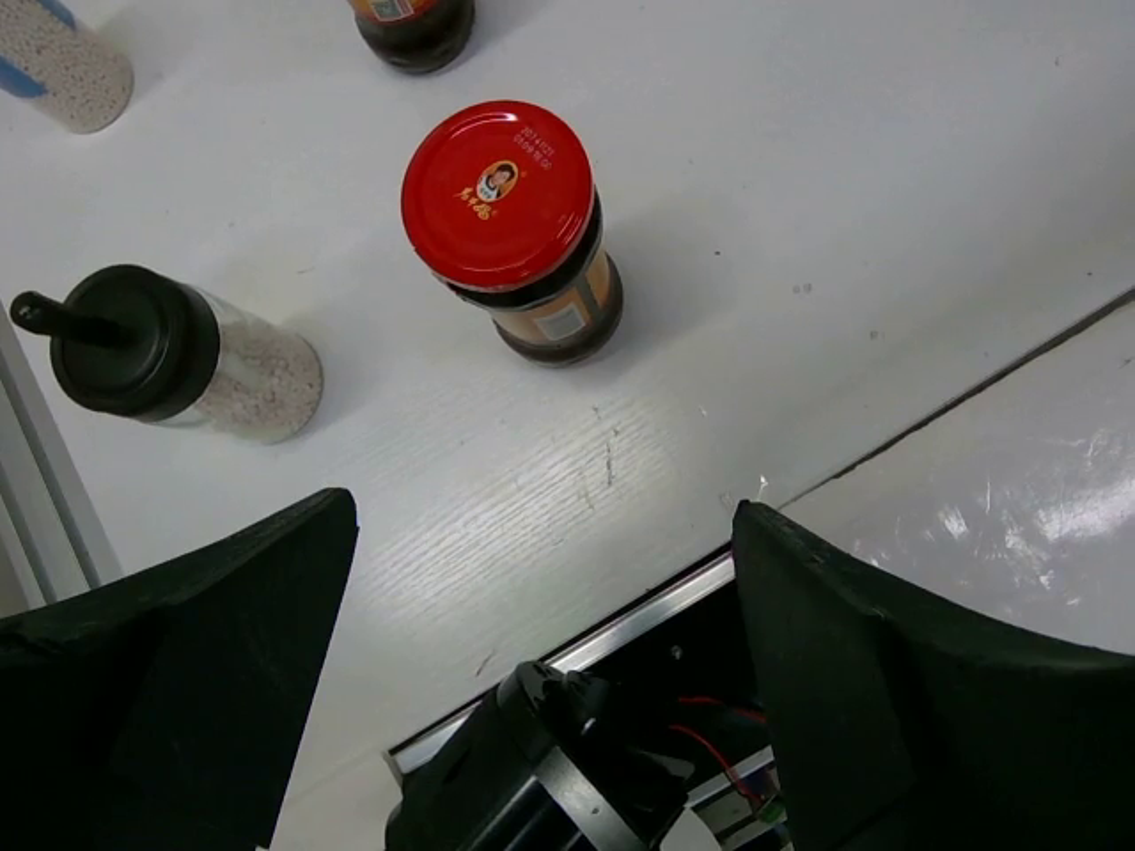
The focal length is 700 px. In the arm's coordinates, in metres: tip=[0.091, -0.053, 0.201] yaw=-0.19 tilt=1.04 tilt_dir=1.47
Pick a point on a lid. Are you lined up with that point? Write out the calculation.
Lid: at (148, 362)
Spot straight below the gripper: (622, 524)
Offset right in the image ≈ -0.176 m
Offset up in the image ≈ 0.061 m
Image right, in the arm's axes = (cos(yaw), sin(yaw)) = (cos(-0.19), sin(-0.19)) = (0.982, -0.189)
Image up, in the arm's axes = (-sin(yaw), cos(yaw)) = (0.189, 0.982)
Move = offset right · image right + offset up · image up = -0.176 · (0.982, -0.189) + 0.061 · (0.189, 0.982) = (-0.161, 0.093) m
New position = tip + move = (0.091, -0.053) + (-0.161, 0.093) = (-0.070, 0.040) m
Distance to move = √((-0.161)² + 0.093²) = 0.186 m
Lined up (within 0.02 m)? 0.186 ≥ 0.02, so no
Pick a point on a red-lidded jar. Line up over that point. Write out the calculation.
Red-lidded jar: at (502, 213)
Spot straight below the gripper: (622, 524)
Offset right in the image ≈ -0.026 m
Offset up in the image ≈ 0.100 m
Image right, in the arm's axes = (cos(yaw), sin(yaw)) = (cos(-0.19), sin(-0.19)) = (0.982, -0.189)
Image up, in the arm's axes = (-sin(yaw), cos(yaw)) = (0.189, 0.982)
Move = offset right · image right + offset up · image up = -0.026 · (0.982, -0.189) + 0.100 · (0.189, 0.982) = (-0.007, 0.103) m
New position = tip + move = (0.091, -0.053) + (-0.007, 0.103) = (0.084, 0.050) m
Distance to move = √((-0.007)² + 0.103²) = 0.103 m
Lined up already (within 0.02 m)? 0.103 ≥ 0.02, so no
